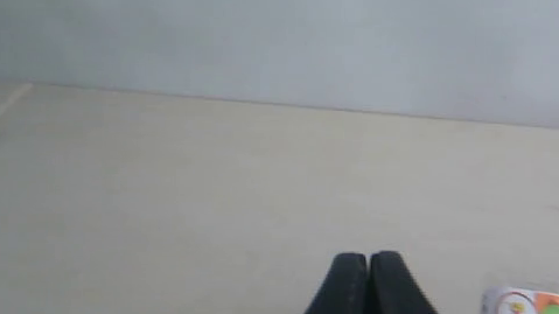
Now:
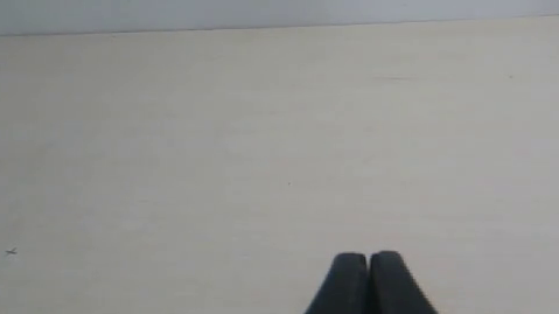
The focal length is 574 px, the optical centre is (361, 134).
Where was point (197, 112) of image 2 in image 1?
[396, 222]
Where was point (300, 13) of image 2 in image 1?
[480, 115]
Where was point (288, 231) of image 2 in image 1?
out of view
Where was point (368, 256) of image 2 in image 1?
on the gripper
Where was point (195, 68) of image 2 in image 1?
[391, 166]
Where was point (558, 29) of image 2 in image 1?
out of view
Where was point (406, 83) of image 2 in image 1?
out of view
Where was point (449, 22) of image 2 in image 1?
out of view
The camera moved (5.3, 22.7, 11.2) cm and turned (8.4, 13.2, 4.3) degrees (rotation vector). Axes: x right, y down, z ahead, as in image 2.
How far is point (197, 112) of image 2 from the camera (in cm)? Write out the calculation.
Match in image 1: (396, 222)
Lens distortion: small
Without the rotation = (396, 222) rotated by (-8.4, -13.2, -4.3) degrees = (272, 315)
Shift in y = 315 - 112 = 203 px
Pixels from centre = 315 - 134 = 181 px
Depth = (focal length * move down - pixels from centre * move ahead) / shift = (574 * 22.7 - 181 * 11.2) / 203 = (13029.8 - 2027.2) / 203 = 11002.6 / 203 = 54.2 cm
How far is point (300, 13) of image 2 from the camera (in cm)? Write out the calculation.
Match in image 1: (480, 115)
Lens distortion: small
Without the rotation = (480, 115) rotated by (-8.4, -13.2, -4.3) degrees = (348, 195)
Shift in y = 195 - 13 = 182 px
Pixels from centre = 195 - 134 = 61 px
Depth = (focal length * move down - pixels from centre * move ahead) / shift = (574 * 22.7 - 61 * 11.2) / 182 = (13029.8 - 683.2) / 182 = 12346.6 / 182 = 67.8 cm
